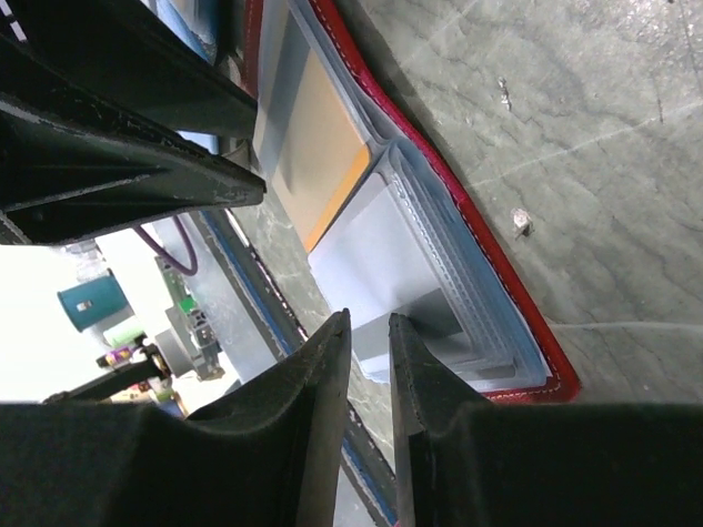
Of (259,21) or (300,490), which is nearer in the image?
(300,490)

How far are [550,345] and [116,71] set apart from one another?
0.553 ft

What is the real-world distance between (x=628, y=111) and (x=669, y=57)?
11mm

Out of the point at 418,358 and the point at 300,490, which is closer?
the point at 300,490

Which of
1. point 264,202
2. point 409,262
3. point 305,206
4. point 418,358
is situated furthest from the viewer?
point 264,202

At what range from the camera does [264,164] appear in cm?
21.6

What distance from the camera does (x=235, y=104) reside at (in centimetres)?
18.9

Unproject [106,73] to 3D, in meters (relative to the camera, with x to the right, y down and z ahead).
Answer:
(-0.086, -0.067, 0.175)

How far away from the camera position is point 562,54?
0.275 ft

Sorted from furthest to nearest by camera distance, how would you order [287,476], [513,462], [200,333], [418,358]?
[200,333] > [418,358] > [287,476] > [513,462]

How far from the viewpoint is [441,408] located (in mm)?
74

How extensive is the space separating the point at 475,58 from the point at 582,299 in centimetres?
5.8

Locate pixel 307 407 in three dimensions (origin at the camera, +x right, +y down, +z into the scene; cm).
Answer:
(-0.7, 2.3, 7.8)

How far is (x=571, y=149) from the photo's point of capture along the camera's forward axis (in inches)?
3.57

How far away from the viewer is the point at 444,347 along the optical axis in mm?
135

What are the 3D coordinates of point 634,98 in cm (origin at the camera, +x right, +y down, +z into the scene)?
(4.7, -2.7, 7.6)

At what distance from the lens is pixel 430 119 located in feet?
0.402

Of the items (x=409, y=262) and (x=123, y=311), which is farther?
(x=123, y=311)

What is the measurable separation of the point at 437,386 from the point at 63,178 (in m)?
0.138

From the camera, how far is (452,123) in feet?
0.381

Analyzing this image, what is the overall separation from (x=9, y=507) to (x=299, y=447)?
0.133 ft

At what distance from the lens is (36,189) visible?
157mm

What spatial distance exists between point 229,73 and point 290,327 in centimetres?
19.1
